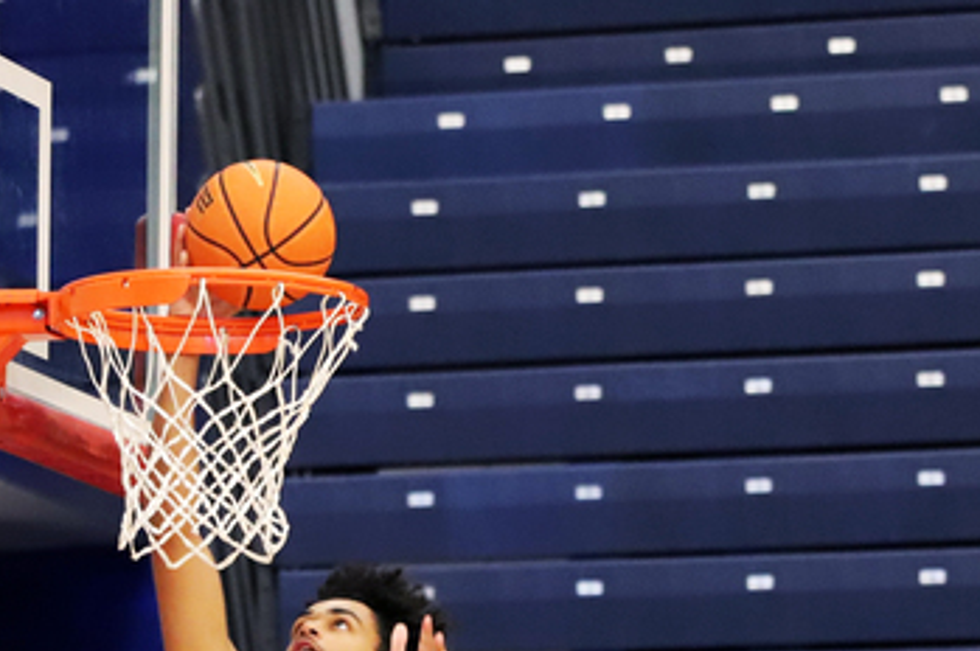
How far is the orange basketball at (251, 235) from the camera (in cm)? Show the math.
Edges: (259, 158), (259, 310)
Real size ≈ 29.5 cm
Size in the image = 310 − 158 = 152 px
Focal length ≈ 5850 px
Distance = focal length × real size ÷ size in the image = 5850 × 29.5 ÷ 152 = 1135.4 cm
